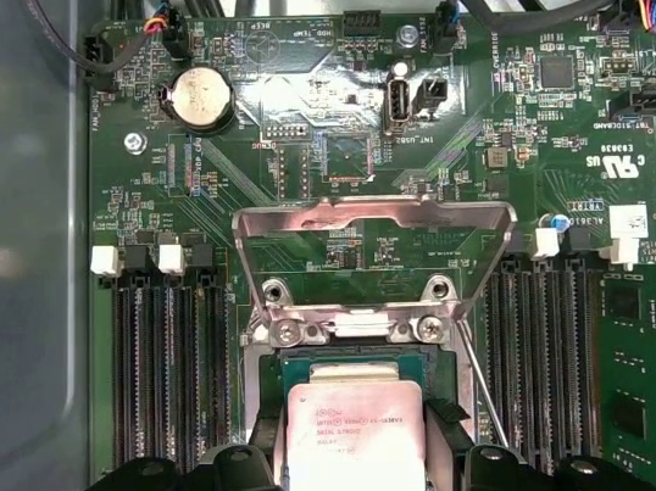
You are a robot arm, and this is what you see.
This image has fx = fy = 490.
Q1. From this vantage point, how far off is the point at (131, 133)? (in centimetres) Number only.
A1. 16.4

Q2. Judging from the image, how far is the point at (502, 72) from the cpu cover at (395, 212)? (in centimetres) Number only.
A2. 6.2

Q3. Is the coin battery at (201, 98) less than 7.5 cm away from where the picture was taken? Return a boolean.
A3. false

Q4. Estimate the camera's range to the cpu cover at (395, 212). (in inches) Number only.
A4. 6.4

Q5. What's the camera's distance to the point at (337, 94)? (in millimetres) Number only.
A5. 166

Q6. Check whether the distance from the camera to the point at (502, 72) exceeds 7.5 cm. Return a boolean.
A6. true

